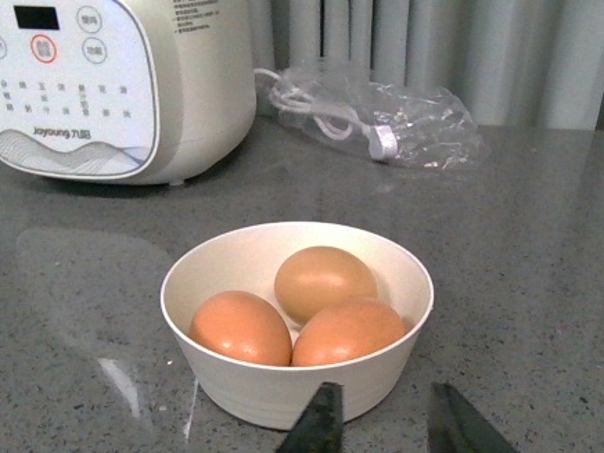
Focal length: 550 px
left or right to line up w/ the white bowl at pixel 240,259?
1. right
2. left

2.

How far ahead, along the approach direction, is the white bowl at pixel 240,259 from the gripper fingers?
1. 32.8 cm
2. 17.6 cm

2.

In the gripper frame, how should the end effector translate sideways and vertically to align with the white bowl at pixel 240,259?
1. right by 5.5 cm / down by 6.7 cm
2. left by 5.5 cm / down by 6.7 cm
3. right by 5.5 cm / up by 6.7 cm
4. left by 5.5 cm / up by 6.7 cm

2.

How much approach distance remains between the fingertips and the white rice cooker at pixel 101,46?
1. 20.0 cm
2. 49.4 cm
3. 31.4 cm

3.

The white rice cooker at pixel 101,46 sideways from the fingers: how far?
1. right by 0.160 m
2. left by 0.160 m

2.

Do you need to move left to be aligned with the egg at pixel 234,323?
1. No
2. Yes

2.

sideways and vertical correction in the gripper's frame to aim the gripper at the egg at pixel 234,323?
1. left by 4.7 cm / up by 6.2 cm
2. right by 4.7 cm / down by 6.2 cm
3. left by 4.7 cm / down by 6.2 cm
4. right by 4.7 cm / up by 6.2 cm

3.

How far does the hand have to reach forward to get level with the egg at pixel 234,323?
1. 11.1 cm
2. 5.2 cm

1.

